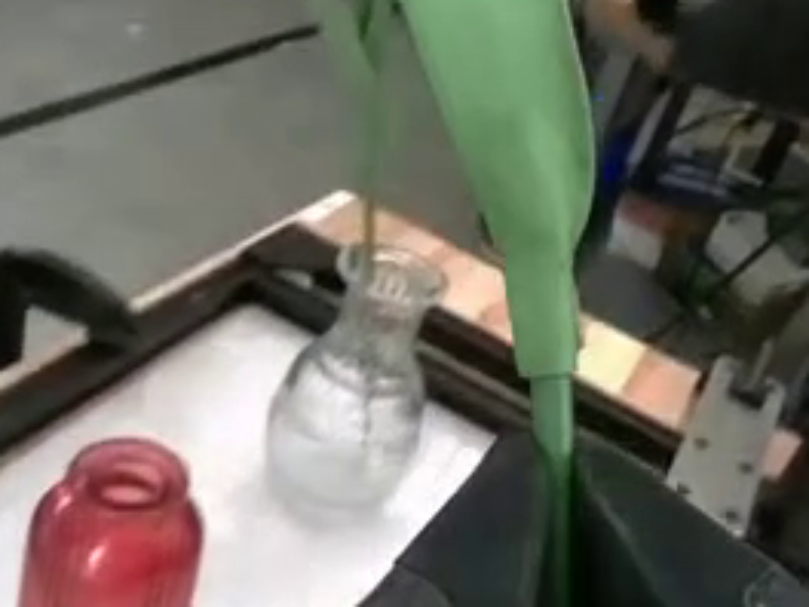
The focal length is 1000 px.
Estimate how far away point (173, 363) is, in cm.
54.8
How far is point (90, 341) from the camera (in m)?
0.520
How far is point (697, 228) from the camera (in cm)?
229.5
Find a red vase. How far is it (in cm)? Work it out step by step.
Location: (111, 534)
Edge pixels: (24, 558), (194, 580)
Size in the image = √((194 - 24)² + (580 - 558)²) = 171 px
Actual size ≈ 5.0 cm
Distance = focal length × actual size / size in the image = 1000 × 5.0 / 171 = 29.2 cm
